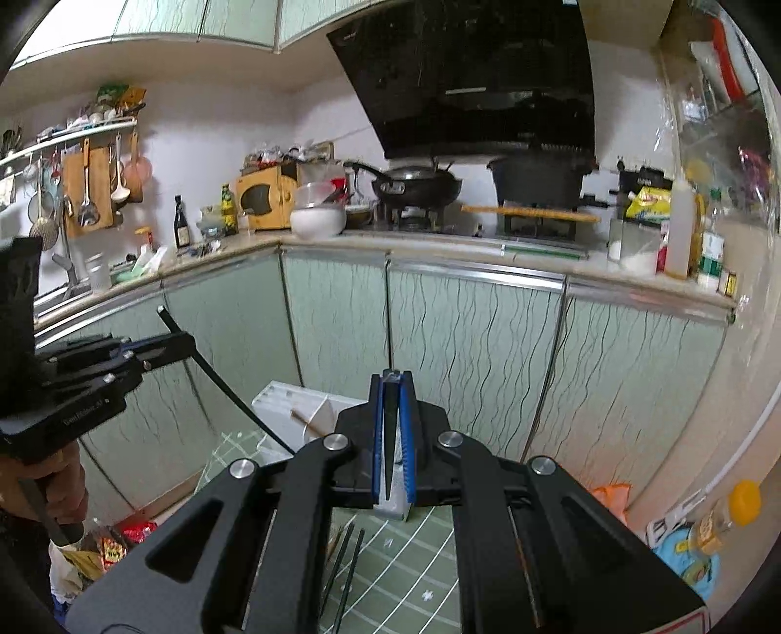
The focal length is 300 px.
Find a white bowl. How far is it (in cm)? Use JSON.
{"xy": [316, 223], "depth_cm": 87.6}
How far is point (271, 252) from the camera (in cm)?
97.4
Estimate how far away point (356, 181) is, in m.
1.389
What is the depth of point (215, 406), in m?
0.865
